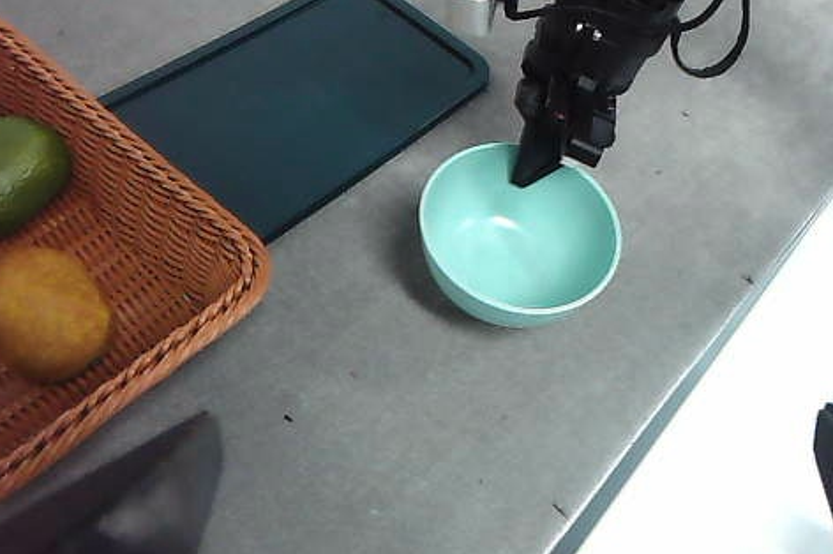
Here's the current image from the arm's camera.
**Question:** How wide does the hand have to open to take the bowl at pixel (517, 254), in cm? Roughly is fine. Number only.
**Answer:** 12

